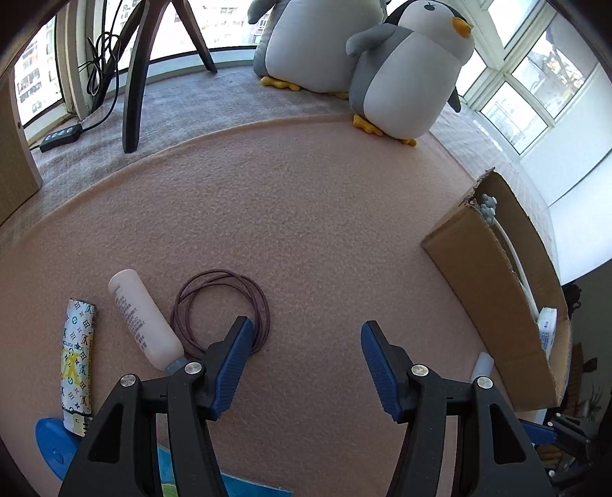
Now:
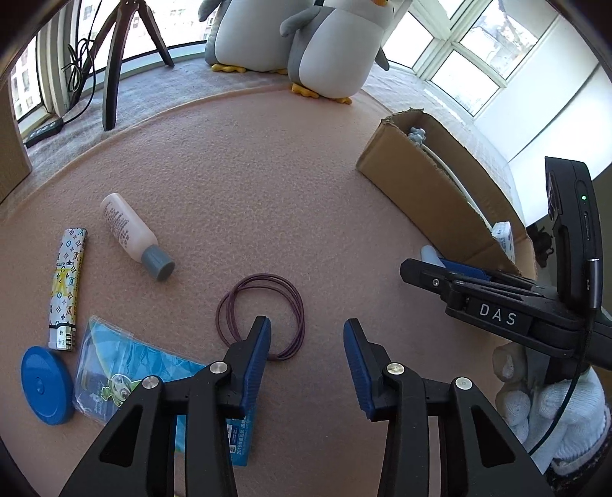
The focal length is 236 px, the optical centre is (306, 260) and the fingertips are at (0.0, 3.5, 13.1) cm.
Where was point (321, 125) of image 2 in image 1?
[385, 177]
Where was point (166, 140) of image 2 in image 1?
[198, 183]
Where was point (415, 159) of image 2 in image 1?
[488, 247]
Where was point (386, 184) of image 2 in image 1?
[451, 272]
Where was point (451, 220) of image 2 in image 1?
[509, 321]
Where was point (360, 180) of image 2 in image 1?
[424, 261]
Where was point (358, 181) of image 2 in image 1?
[423, 263]
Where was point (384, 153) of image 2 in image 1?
[457, 237]
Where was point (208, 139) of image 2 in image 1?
[251, 189]
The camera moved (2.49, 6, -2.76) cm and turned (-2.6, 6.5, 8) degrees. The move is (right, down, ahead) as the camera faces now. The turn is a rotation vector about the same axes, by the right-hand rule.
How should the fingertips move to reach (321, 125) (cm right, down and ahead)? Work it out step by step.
Match in image 1: (385, 177)
Lens distortion: too large to triangulate
Estimated depth: about 25.0 cm
Right of the camera: about 1.7 cm
Down from the camera: about -16.4 cm
Offset = (right, down, depth) - fingertips = (1.7, -16.4, 25.0) - (0.0, 3.5, 13.1) = (1.7, -19.9, 11.9) cm
Is that point where the fingertips would close? no
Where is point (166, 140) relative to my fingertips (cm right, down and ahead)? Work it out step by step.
Match in image 1: (198, 183)
Lens distortion: too large to triangulate
Estimated depth: about 16.7 cm
Right of the camera: about -12.8 cm
Down from the camera: about -11.0 cm
Offset = (right, down, depth) - fingertips = (-12.8, -11.0, 16.7) - (0.0, 3.5, 13.1) = (-12.8, -14.5, 3.6) cm
Is that point where the fingertips would close? no
